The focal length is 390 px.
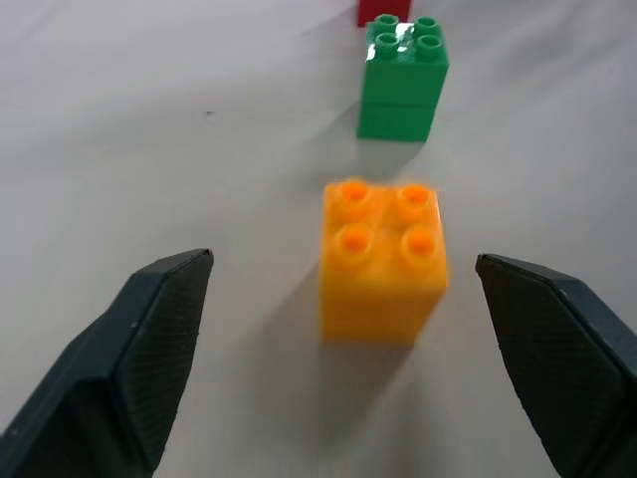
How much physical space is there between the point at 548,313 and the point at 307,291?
72 millimetres

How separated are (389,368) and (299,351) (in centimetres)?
2.6

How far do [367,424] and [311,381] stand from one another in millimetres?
19

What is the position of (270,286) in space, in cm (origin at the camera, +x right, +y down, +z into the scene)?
(-1.6, 1.5, 12.8)

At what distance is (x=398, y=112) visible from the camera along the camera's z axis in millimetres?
163

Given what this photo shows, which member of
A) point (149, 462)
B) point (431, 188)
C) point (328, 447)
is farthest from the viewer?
point (431, 188)

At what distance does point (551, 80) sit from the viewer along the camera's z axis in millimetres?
193

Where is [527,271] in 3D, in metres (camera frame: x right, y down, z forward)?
(0.045, 0.007, 0.084)

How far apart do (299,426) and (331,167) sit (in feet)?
0.333

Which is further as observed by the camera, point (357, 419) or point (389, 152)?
point (389, 152)

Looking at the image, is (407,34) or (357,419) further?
(407,34)

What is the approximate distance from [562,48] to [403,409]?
0.214 metres

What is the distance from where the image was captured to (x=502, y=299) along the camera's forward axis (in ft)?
0.303

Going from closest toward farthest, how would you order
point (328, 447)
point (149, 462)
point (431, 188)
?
point (149, 462)
point (328, 447)
point (431, 188)

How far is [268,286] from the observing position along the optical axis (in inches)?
5.03

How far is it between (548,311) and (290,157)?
121 mm

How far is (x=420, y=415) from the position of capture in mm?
102

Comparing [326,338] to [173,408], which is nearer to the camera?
[173,408]

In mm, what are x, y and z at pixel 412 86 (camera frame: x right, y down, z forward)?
(37, -61, 154)

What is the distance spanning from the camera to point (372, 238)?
0.095 m

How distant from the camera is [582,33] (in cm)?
21.8

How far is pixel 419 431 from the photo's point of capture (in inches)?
3.93

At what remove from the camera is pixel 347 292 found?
93 millimetres
